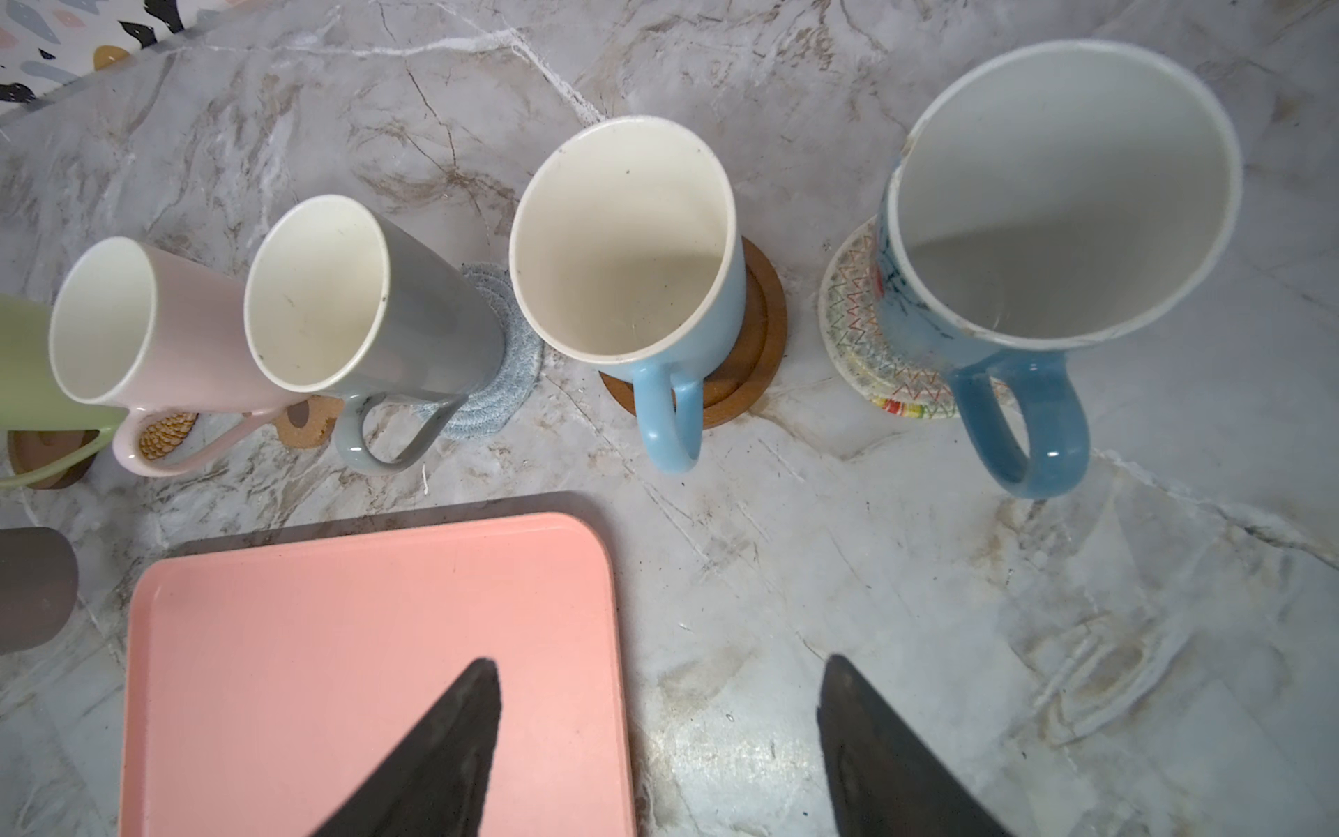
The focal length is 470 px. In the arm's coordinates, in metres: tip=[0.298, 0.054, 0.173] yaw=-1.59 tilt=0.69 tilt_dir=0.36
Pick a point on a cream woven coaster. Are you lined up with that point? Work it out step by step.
Cream woven coaster: at (855, 326)
Where the gripper would land if lowered vertically: (744, 569)
Offset right in the picture ≈ 0.061 m
Offset up in the picture ≈ 0.114 m
Picture right, in the arm's axes = (cos(yaw), sin(yaw)) = (cos(-1.59), sin(-1.59)) = (-0.019, -1.000)
Picture up, in the arm's axes = (-sin(yaw), cos(yaw)) = (1.000, -0.019)
Move = offset right · picture right + offset up · picture up = 0.061 · (-0.019, -1.000) + 0.114 · (1.000, -0.019) = (0.113, -0.063) m
Goal = tip + move = (0.298, 0.054) + (0.113, -0.063) = (0.411, -0.009) m
Distance to move = √(0.113² + (-0.063)²) = 0.129 m
Lined up (within 0.02 m)? 0.129 ≥ 0.02, so no
